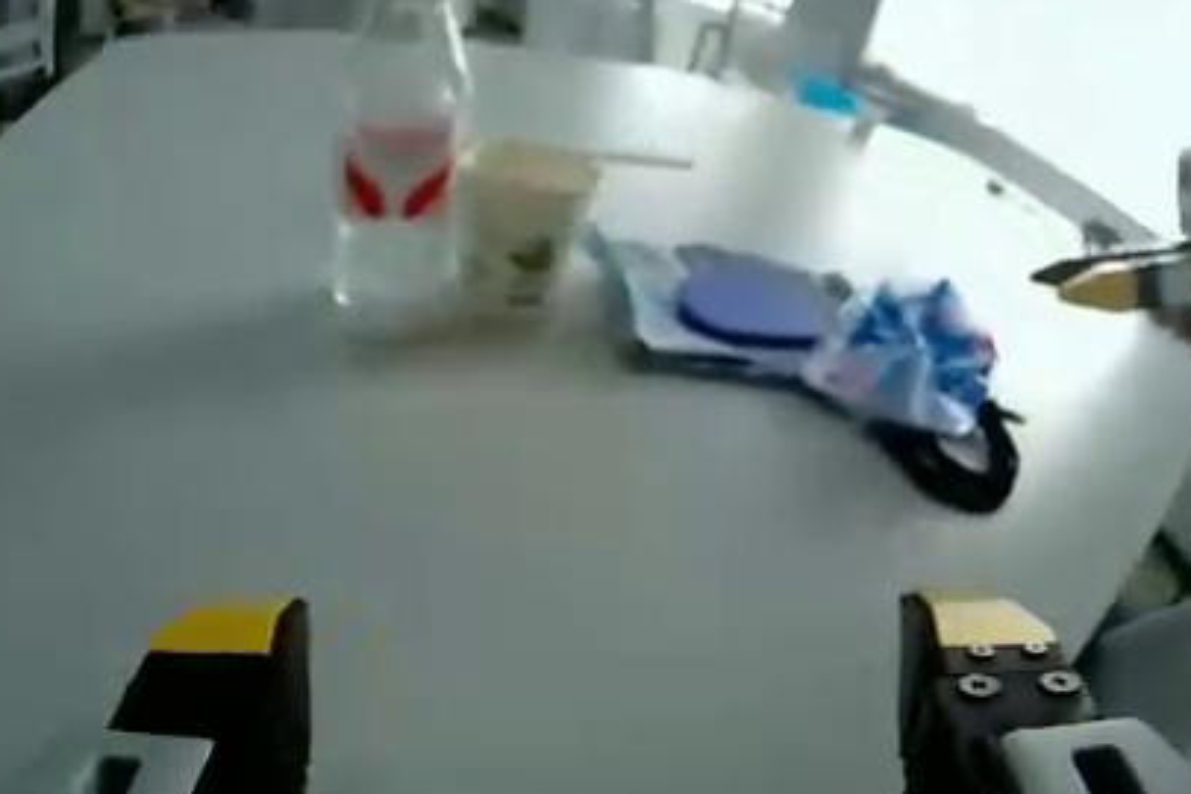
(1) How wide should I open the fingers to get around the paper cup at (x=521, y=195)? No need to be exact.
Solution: About 6 centimetres across.
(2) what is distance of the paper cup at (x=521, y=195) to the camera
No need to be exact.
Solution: Its depth is about 27 centimetres.
